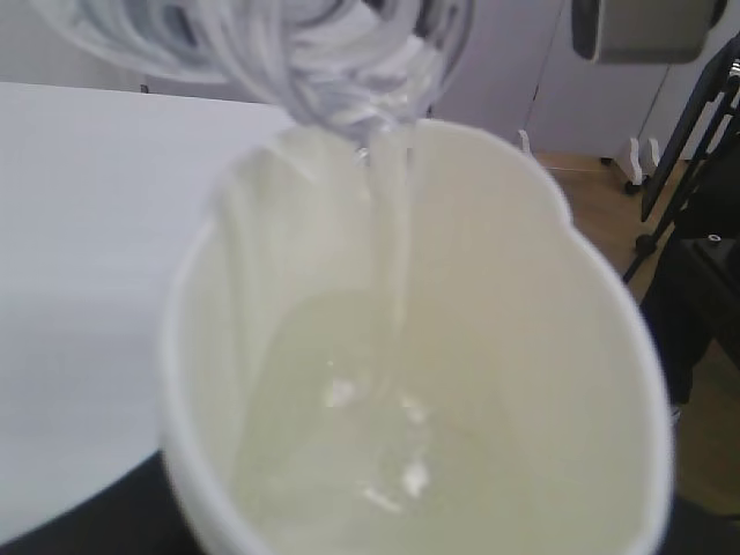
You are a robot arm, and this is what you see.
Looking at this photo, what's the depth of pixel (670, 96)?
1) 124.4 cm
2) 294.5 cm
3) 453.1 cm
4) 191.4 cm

4

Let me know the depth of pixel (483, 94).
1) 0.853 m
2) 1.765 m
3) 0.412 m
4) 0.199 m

2

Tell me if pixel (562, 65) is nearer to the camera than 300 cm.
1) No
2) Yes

2

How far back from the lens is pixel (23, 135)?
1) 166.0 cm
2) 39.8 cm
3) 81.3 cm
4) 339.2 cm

2

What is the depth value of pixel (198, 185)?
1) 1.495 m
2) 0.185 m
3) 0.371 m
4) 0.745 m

3

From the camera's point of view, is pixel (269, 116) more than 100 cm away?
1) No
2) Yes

1

